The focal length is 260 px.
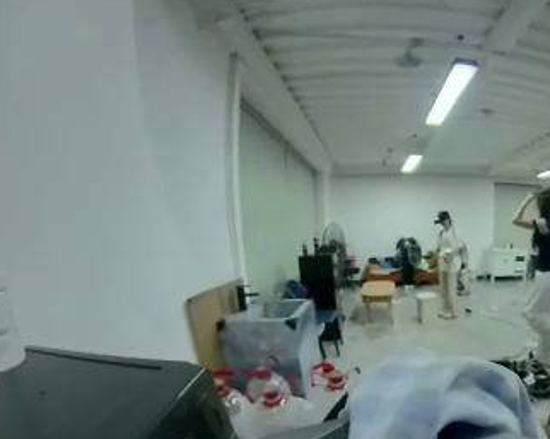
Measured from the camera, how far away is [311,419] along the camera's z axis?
2.405 ft

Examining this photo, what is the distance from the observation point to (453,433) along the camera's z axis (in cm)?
5.2

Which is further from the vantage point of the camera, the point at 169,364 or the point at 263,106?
the point at 263,106

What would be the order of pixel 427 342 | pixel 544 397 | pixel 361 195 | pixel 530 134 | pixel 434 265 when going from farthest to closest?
pixel 361 195
pixel 434 265
pixel 530 134
pixel 427 342
pixel 544 397

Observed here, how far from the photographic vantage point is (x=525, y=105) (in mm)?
2163

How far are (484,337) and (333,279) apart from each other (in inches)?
75.78

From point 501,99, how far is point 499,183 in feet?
9.965

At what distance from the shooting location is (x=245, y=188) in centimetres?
259.7

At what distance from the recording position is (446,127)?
331.2cm

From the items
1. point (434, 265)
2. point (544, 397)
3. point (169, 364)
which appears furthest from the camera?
point (434, 265)

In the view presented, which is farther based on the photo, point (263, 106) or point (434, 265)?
point (434, 265)

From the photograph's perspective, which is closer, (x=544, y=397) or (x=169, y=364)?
(x=169, y=364)

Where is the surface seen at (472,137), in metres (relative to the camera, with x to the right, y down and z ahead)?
(2.975, -1.548, 3.424)

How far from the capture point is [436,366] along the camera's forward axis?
73 mm

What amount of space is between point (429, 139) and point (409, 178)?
149.7cm

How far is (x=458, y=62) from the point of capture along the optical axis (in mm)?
1576

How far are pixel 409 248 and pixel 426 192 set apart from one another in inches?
51.48

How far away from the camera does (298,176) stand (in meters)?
4.383

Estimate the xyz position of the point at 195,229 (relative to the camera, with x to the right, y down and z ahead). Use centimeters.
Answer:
(-47.6, 5.1, 166.5)

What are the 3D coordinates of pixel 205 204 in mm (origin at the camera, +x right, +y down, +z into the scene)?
(-440, -103, 1791)

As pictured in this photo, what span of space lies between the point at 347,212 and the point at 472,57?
413.2 centimetres

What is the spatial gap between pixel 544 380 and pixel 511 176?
499.0 cm

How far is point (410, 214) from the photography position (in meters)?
5.027
